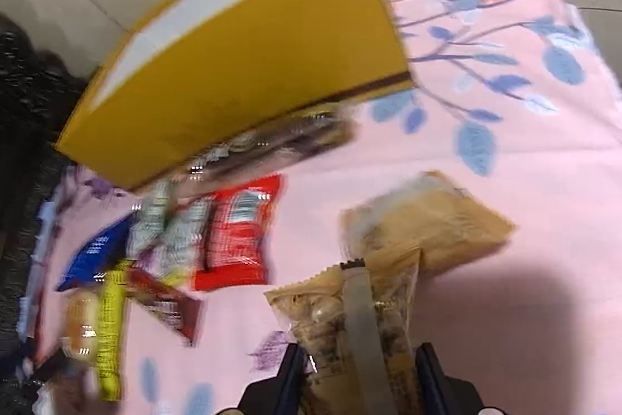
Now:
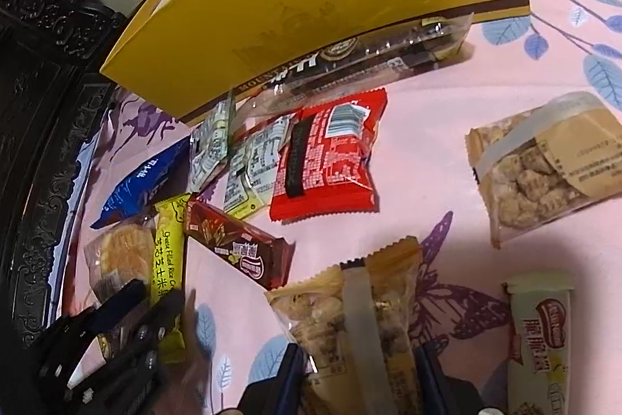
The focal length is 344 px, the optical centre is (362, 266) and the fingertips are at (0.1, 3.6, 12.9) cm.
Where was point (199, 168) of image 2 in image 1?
[140, 237]
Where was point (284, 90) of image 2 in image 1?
[203, 176]
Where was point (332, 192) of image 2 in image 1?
[234, 269]
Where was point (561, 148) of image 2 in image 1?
[396, 231]
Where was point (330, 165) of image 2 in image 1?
[231, 248]
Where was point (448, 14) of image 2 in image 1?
[335, 98]
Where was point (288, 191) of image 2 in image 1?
[204, 267]
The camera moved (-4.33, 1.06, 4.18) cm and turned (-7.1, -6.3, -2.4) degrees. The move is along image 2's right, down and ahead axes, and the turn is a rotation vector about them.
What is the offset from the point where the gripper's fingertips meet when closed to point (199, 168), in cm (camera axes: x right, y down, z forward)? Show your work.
Match in image 1: (140, 237)
Lens distortion: too large to triangulate
Estimated depth: about 23.4 cm
Right of the camera: about -12.4 cm
Down from the camera: about -7.5 cm
Offset = (right, down, depth) - fingertips = (-12.4, -7.5, 23.4) - (0.1, 3.6, 12.9) = (-12.5, -11.1, 10.5) cm
If I closed now, would that point be between the fingertips? no
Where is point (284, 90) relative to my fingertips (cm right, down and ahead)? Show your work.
Match in image 1: (203, 176)
Lens distortion: too large to triangulate
Estimated depth: about 19.6 cm
Right of the camera: about -5.0 cm
Down from the camera: about -11.3 cm
Offset = (right, down, depth) - fingertips = (-5.0, -11.3, 19.6) - (0.1, 3.6, 12.9) = (-5.1, -14.9, 6.7) cm
If I closed now, would that point be between the fingertips? no
